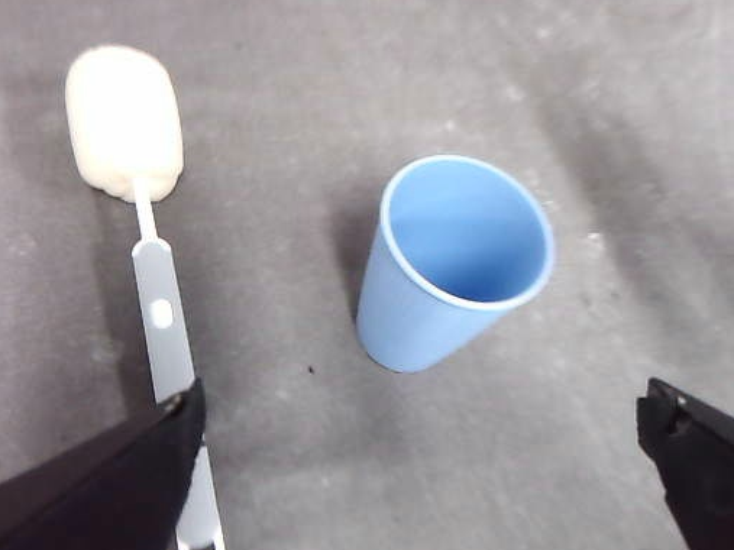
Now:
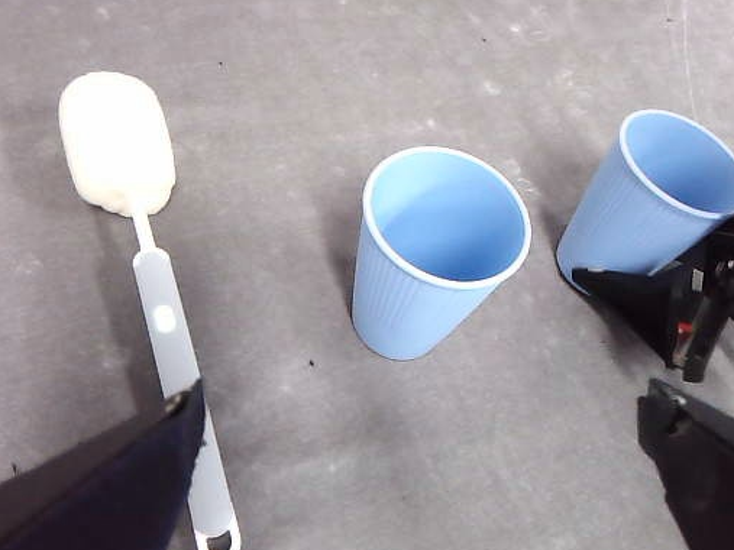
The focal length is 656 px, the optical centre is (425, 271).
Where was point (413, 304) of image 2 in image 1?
[423, 319]
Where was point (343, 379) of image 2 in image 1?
[342, 389]
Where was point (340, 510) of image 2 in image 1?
[330, 527]
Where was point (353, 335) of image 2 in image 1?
[356, 342]
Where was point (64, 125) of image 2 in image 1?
[70, 100]
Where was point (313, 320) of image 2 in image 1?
[315, 324]
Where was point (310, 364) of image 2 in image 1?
[309, 370]
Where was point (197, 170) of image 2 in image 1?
[206, 156]
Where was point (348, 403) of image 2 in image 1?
[345, 414]
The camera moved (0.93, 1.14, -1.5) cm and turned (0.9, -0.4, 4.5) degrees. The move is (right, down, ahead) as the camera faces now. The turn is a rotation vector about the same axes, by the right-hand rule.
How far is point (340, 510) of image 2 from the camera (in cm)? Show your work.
Match in image 1: (330, 527)
Lens distortion: small
Corrected for the turn = (330, 527) rotated by (-0.9, 0.4, -4.5) degrees = (355, 545)
Disparity in y = 545 - 510 = 35 px
Pixels from centre = 545 - 271 = 274 px
Depth = (focal length * move down - pixels from centre * move ahead) / disparity = (656 * 1.14 - 274 * (-1.5)) / 35 = (747.84 - (-411)) / 35 = 1158.84 / 35 = 33.1 cm
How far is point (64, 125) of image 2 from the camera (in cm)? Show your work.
Match in image 1: (70, 100)
Lens distortion: small
Corrected for the turn = (70, 100) rotated by (-0.9, 0.4, -4.5) degrees = (65, 140)
Disparity in y = 140 - 125 = 15 px
Pixels from centre = 140 - 271 = -131 px
Depth = (focal length * move down - pixels from centre * move ahead) / disparity = (656 * 1.14 - (-131) * (-1.5)) / 15 = (747.84 - 196.5) / 15 = 551.34 / 15 = 36.8 cm
